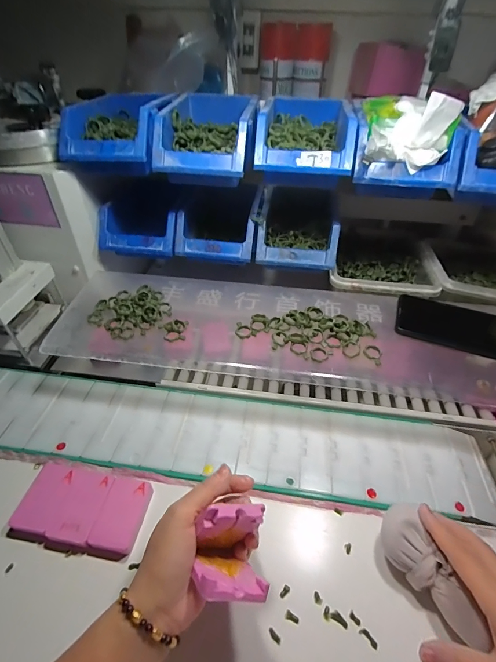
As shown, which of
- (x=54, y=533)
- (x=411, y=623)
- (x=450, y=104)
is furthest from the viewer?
(x=450, y=104)

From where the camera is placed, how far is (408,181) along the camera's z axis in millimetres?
411

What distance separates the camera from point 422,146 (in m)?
0.40

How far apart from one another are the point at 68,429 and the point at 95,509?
126mm

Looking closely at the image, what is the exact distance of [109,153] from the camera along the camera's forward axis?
0.45 m

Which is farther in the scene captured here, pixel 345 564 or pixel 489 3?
pixel 489 3

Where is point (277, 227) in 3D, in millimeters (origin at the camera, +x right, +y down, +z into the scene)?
(48, -171, 554)

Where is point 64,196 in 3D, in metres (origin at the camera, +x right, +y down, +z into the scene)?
(-0.267, -0.196, 0.488)

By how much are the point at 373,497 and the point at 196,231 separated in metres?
0.48

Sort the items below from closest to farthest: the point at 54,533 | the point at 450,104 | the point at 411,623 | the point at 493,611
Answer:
the point at 493,611, the point at 411,623, the point at 54,533, the point at 450,104

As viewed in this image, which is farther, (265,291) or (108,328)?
(265,291)

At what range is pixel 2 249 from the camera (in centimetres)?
50.3

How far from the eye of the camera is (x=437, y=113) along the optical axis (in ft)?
1.25

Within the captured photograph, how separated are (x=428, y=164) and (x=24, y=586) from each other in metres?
0.70

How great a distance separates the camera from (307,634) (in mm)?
300

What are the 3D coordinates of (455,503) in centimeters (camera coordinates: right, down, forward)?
(23.5, 19.5, 37.9)

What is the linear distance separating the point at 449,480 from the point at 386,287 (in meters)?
0.26

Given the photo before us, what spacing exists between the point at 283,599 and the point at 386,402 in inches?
11.17

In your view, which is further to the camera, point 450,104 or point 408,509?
point 450,104

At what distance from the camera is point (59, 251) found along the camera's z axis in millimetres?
544

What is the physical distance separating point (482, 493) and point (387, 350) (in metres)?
0.22

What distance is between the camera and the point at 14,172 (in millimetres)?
485

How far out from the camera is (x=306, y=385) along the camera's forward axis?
0.51 metres
